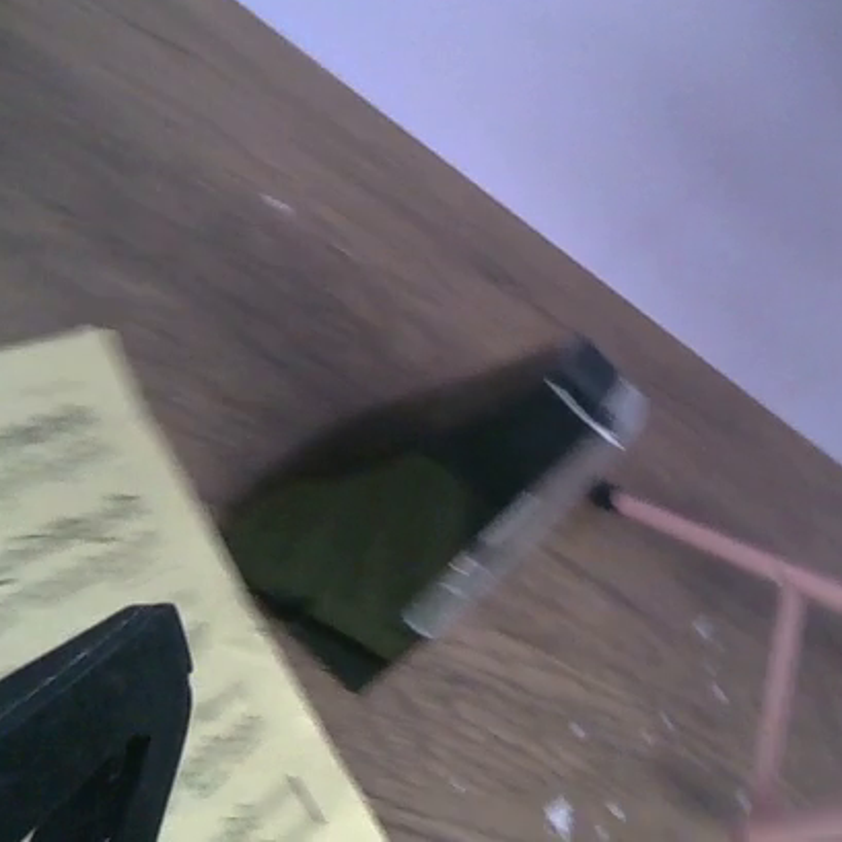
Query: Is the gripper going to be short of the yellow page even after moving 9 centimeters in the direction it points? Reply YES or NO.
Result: YES
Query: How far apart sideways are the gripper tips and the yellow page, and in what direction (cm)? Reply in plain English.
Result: Just about 20.9 centimeters left.
